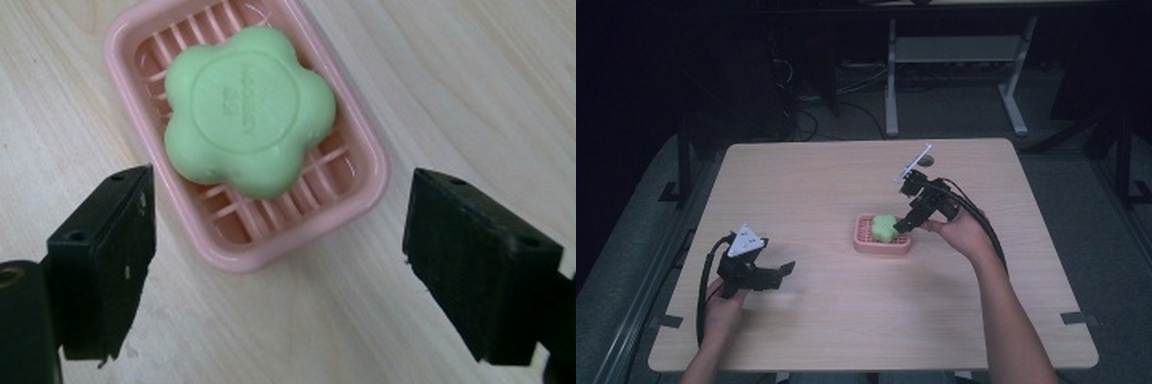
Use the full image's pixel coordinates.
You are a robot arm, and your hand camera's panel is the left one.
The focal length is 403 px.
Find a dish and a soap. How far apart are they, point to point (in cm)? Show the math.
Dish: pixel (128, 32), depth ≈ 17.1 cm
Soap: pixel (250, 113), depth ≈ 14.2 cm
Offset in the image plane ≈ 6.4 cm
Depth offset = 17.1 − 14.2 = 2.9 cm
Straight-line distance = √(offset in the image plane² + depth offset²) = √(6.4² + 2.9²) = 7.0 cm
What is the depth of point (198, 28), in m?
0.186
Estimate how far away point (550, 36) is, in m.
0.197
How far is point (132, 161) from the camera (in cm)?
19.5
